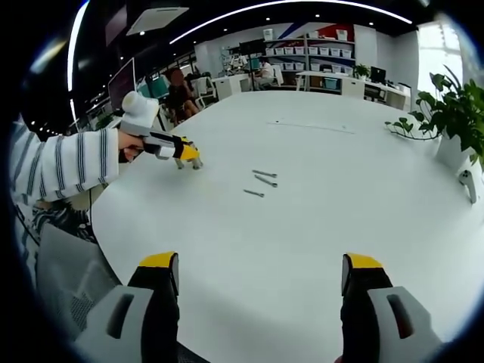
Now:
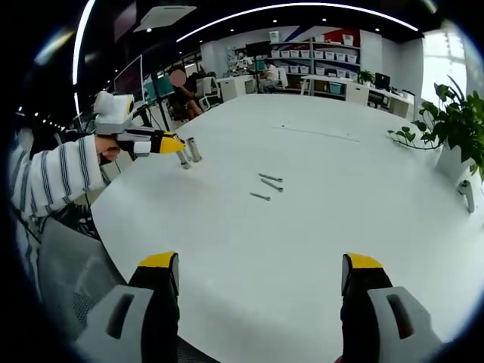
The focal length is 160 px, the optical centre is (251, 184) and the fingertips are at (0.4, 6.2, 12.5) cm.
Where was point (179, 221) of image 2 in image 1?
[175, 221]
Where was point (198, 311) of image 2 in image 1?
[198, 311]
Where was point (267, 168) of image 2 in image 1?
[261, 164]
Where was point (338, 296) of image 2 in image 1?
[338, 295]
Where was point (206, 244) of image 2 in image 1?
[201, 243]
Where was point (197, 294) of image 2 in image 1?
[196, 294]
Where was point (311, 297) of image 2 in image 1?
[309, 295]
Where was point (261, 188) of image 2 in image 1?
[255, 184]
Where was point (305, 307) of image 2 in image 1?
[303, 305]
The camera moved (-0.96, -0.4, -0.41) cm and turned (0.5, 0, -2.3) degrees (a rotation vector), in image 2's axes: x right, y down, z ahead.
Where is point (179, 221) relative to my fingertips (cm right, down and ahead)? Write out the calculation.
Same point in image 1: (175, 221)
Lens distortion: small
Without the rotation = (175, 221) rotated by (-0.5, 0, 2.3) degrees = (173, 219)
Parallax in x = 173 - 179 = -6 px, too small to triangulate
Depth by eye ~ 26.4 cm
Right of the camera ~ -13.1 cm
Down from the camera ~ 6.8 cm
Offset = (right, down, depth) - fingertips = (-13.1, 6.8, 26.4) - (0.4, 6.2, 12.5) = (-13.5, 0.6, 13.9) cm
Between the fingers? no
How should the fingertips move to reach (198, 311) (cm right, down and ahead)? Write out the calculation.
Same point in image 1: (198, 311)
Lens distortion: too large to triangulate
Depth by eye ~ 14.9 cm
Right of the camera ~ -6.9 cm
Down from the camera ~ 16.3 cm
Offset = (right, down, depth) - fingertips = (-6.9, 16.3, 14.9) - (0.4, 6.2, 12.5) = (-7.3, 10.1, 2.4) cm
Between the fingers? no
